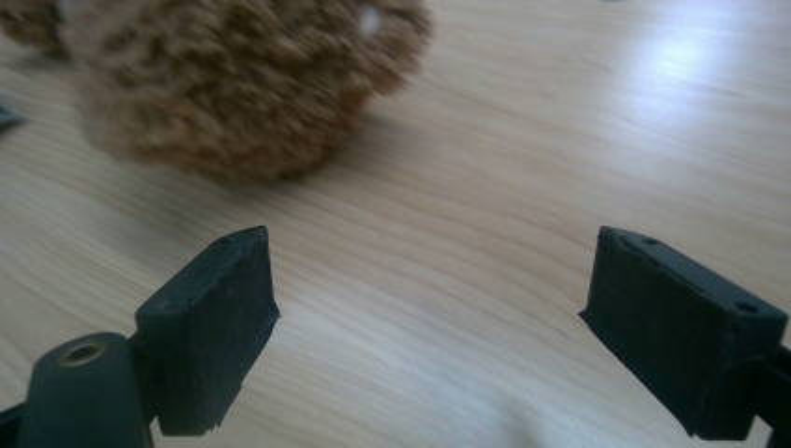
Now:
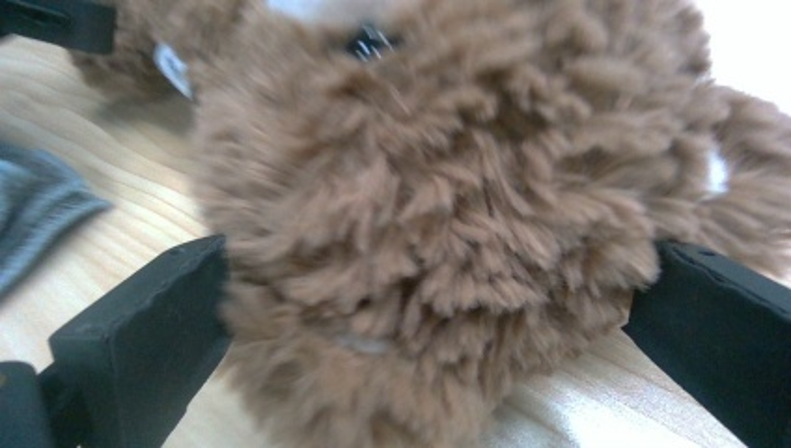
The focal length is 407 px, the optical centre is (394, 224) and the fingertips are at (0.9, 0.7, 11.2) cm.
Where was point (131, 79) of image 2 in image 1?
[44, 29]
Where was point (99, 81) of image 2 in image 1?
[17, 31]
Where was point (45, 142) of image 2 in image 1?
out of view
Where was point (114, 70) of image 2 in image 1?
[29, 21]
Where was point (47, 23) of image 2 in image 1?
out of view
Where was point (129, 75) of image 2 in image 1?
[42, 25]
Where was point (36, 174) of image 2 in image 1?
out of view
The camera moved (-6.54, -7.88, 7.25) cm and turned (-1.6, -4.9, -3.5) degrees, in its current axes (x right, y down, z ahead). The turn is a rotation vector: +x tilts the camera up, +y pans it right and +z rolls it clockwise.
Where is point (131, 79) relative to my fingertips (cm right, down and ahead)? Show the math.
In image 1: (44, 29)
Lens distortion: small
Corrected for the turn = (44, 29) rotated by (1.6, 4.9, 3.5) degrees = (108, 9)
Parallax in y = 9 - 79 = -70 px
Pixels from centre = 9 - 224 = -215 px
Depth = (focal length * move down - pixels from centre * move ahead) / parallax = (407 * (-7.88) - (-215) * 7.25) / (-70) = (-3207.16 - (-1558.75)) / (-70) = -1648.41 / (-70) = 23.5 cm
Right of the camera: about -15.3 cm
Down from the camera: about -8.5 cm
From the fingertips = (right, down, depth) - fingertips = (-15.3, -8.5, 23.5) - (0.9, 0.7, 11.2) = (-16.2, -9.2, 12.3) cm
Would closing now pinch that exact spot? no
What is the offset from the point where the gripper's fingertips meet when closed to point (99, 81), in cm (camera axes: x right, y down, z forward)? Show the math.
In image 1: (17, 31)
Lens distortion: small
Corrected for the turn = (17, 31) rotated by (1.6, 4.9, 3.5) degrees = (84, 10)
Parallax in y = 10 - 81 = -71 px
Pixels from centre = 10 - 224 = -214 px
Depth = (focal length * move down - pixels from centre * move ahead) / parallax = (407 * (-7.88) - (-214) * 7.25) / (-71) = (-3207.16 - (-1551.5)) / (-71) = -1655.66 / (-71) = 23.3 cm
Right of the camera: about -17.1 cm
Down from the camera: about -8.3 cm
From the fingertips = (right, down, depth) - fingertips = (-17.1, -8.3, 23.3) - (0.9, 0.7, 11.2) = (-18.0, -9.0, 12.1) cm
Would closing now pinch that exact spot? no
